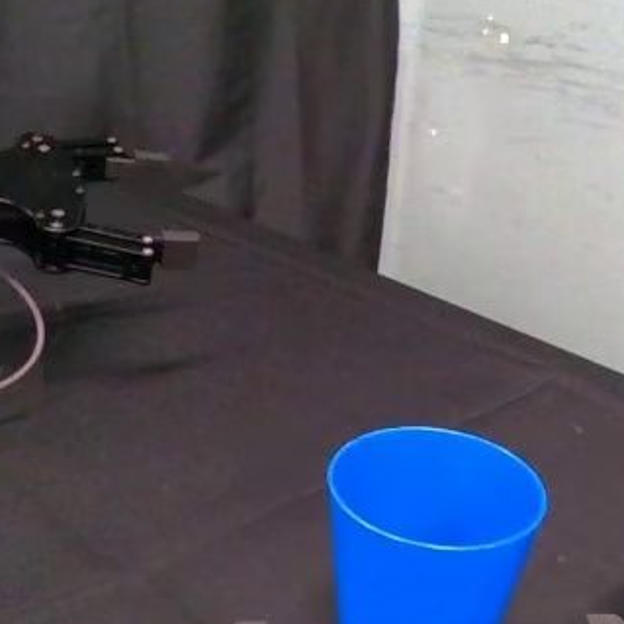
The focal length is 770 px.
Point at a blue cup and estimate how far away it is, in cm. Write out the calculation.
Pixel: (433, 574)
Edges: (331, 542), (505, 611)
Apparent size = √((505 − 331)² + (611 − 542)²) = 187 px
Real size ≈ 5.5 cm
Distance = focal length × real size / apparent size = 770 × 5.5 / 187 = 22.6 cm
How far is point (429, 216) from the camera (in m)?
0.951
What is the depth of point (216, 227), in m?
0.715
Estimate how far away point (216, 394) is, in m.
0.431
